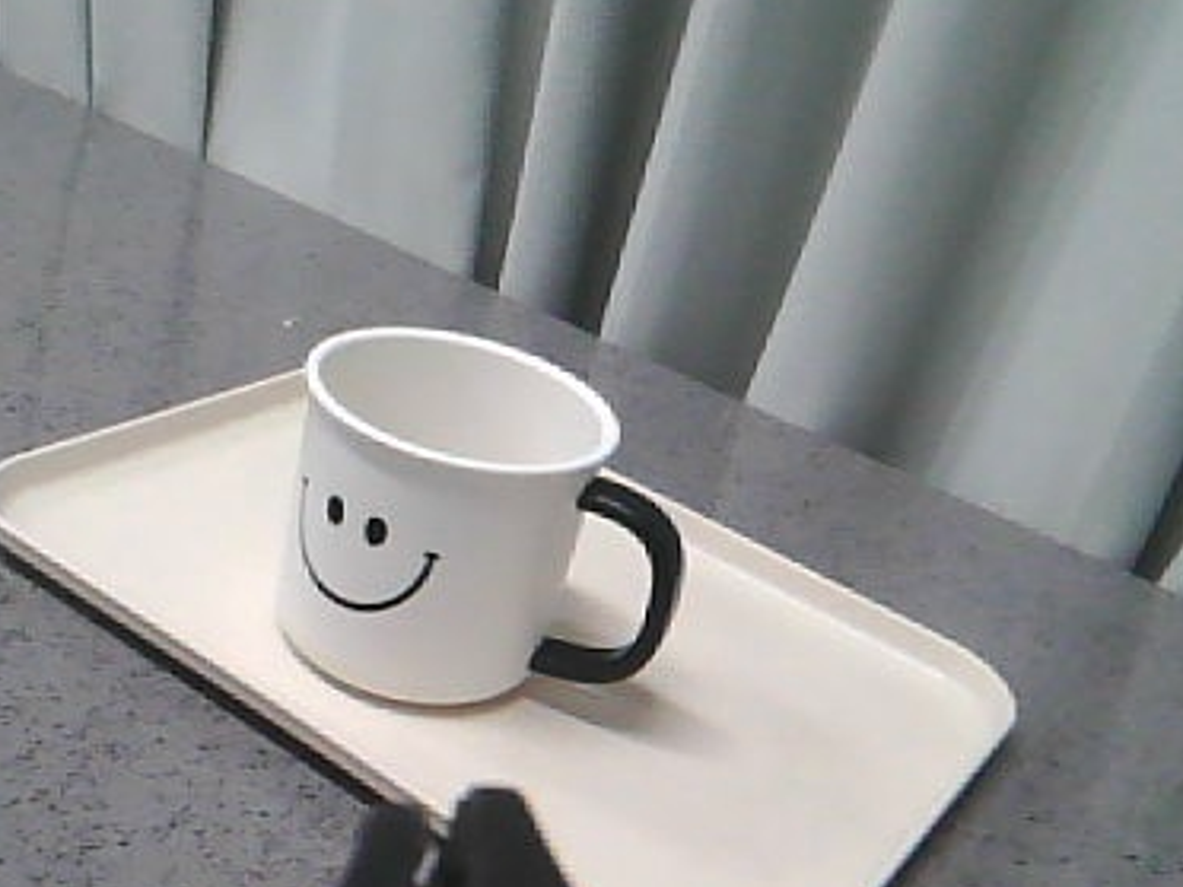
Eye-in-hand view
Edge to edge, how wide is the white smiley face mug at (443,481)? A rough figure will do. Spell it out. eleven centimetres
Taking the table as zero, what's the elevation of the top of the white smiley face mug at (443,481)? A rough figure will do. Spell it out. nine centimetres
